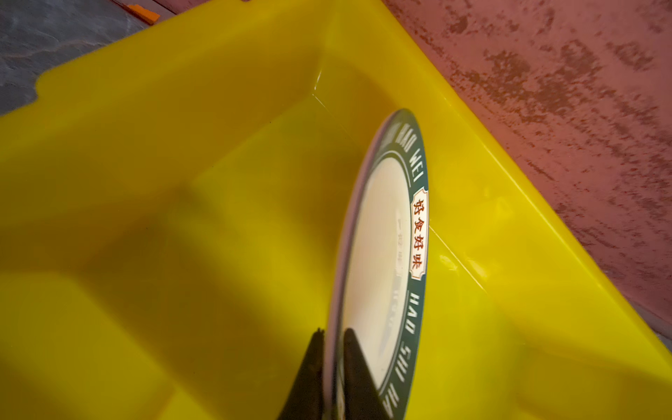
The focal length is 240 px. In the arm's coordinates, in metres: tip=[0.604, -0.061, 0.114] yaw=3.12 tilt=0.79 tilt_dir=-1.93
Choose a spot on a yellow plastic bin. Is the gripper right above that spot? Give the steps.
Yellow plastic bin: at (187, 317)
Where the gripper would land: (292, 314)
Offset right in the image ≈ -0.069 m
Offset up in the image ≈ 0.002 m
Image right, in the arm's axes = (cos(yaw), sin(yaw)) = (cos(3.12), sin(3.12)) = (-1.000, 0.022)
Image up, in the arm's axes = (-sin(yaw), cos(yaw)) = (-0.022, -1.000)
Move = offset right · image right + offset up · image up = -0.069 · (-1.000, 0.022) + 0.002 · (-0.022, -1.000) = (0.069, -0.004) m
New position = tip + move = (0.604, -0.061) + (0.069, -0.004) = (0.673, -0.065) m
Distance to move = √(0.069² + (-0.004)²) = 0.069 m
Lined up (within 0.02 m)? 0.069 ≥ 0.02, so no
